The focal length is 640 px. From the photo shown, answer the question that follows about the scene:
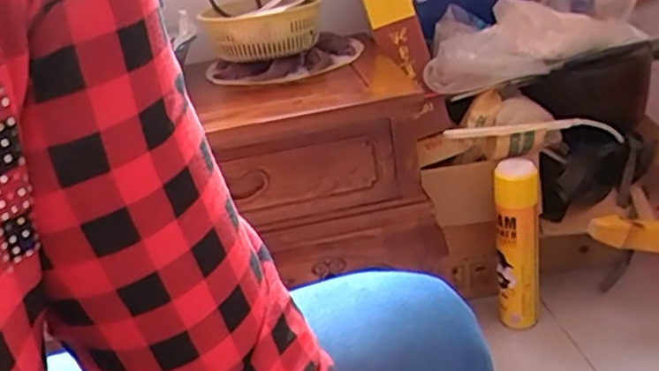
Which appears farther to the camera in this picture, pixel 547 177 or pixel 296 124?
pixel 547 177

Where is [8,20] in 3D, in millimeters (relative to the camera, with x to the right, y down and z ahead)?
(-96, -49, 191)

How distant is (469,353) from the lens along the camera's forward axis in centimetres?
37.2

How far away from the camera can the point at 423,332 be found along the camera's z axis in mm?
364

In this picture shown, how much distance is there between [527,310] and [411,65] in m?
0.491

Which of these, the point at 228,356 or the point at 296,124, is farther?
the point at 296,124

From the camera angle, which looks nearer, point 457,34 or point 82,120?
point 82,120

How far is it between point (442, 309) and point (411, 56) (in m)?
0.916

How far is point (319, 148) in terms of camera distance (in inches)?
37.75

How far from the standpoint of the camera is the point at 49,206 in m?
0.218

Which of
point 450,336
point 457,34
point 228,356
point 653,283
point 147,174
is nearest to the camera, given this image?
point 147,174

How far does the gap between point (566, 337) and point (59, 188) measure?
3.323 ft

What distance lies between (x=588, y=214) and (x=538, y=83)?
329 millimetres

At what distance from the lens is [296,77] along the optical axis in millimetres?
1088

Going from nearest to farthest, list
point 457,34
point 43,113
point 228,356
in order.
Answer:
point 43,113
point 228,356
point 457,34

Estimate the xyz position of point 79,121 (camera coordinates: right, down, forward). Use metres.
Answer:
(-0.083, -0.021, 0.214)

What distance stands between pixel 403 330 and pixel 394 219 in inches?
23.81

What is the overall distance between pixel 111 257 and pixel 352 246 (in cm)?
74.5

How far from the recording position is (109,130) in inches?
8.68

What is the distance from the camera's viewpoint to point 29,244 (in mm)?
216

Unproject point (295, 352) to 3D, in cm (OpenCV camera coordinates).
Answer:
(-1.6, 7.8, 30.0)

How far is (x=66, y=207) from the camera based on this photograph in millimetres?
220

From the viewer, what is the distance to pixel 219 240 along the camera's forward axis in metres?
0.265
